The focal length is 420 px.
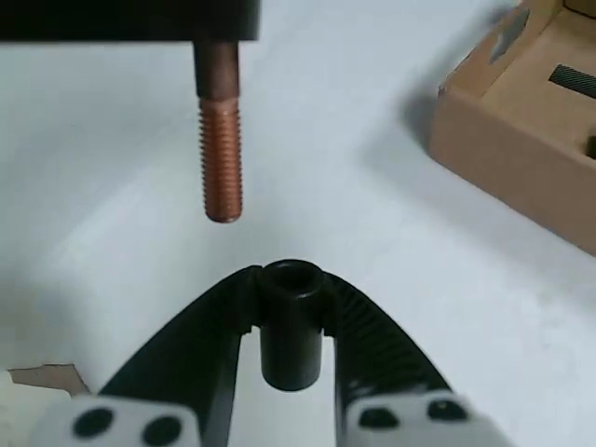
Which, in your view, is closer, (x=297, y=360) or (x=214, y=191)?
(x=214, y=191)

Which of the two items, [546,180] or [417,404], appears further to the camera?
[546,180]

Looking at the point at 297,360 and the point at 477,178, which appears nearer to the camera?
the point at 297,360

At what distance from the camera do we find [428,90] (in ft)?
1.030

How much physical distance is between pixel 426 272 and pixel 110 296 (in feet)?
0.652

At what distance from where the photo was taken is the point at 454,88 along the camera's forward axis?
0.780 ft

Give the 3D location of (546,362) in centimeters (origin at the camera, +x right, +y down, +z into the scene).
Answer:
(12.7, 7.4, 22.3)

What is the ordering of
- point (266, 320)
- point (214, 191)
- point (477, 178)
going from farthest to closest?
point (477, 178), point (266, 320), point (214, 191)

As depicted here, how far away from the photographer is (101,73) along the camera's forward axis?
1.190 ft

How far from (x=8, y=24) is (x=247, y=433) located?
0.212 metres

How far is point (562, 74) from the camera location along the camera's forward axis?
30.3 centimetres

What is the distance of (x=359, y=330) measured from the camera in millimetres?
105

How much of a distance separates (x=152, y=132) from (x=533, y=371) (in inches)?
11.80

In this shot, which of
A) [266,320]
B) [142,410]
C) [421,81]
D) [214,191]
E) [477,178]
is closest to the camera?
[142,410]

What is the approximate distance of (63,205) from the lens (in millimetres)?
305

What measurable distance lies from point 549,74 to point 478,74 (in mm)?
65

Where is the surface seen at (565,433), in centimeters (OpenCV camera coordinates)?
(12.9, 10.4, 20.7)

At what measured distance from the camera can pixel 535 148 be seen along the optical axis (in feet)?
0.736

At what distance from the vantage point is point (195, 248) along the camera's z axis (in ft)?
0.909

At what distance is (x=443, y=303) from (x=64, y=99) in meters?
0.338

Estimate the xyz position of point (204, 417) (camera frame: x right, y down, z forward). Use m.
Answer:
(-0.019, 0.036, 0.078)

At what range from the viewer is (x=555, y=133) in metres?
0.283

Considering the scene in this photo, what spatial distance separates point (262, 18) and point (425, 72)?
0.153 meters
